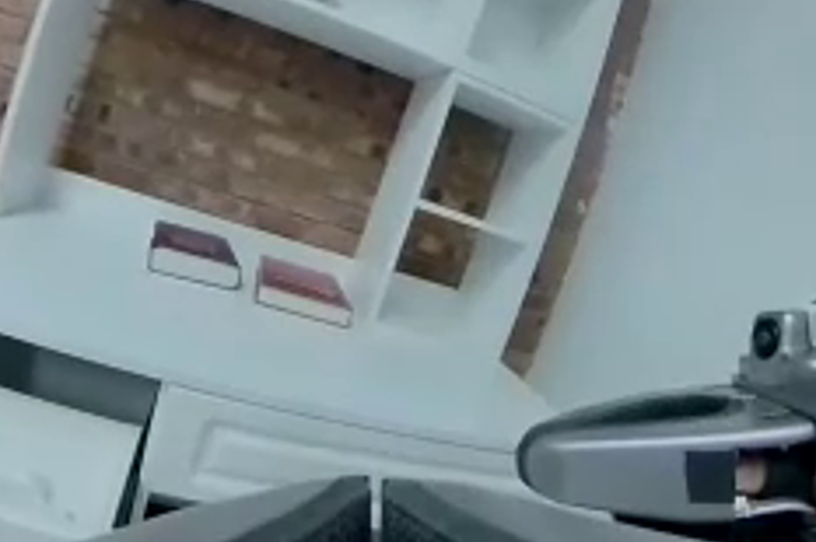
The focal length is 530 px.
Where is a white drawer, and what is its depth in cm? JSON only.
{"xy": [204, 449], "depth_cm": 57.5}
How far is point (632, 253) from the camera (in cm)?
123.5
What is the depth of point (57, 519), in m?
0.479
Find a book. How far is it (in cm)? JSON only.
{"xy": [180, 253], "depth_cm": 87.4}
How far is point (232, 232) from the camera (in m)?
1.158
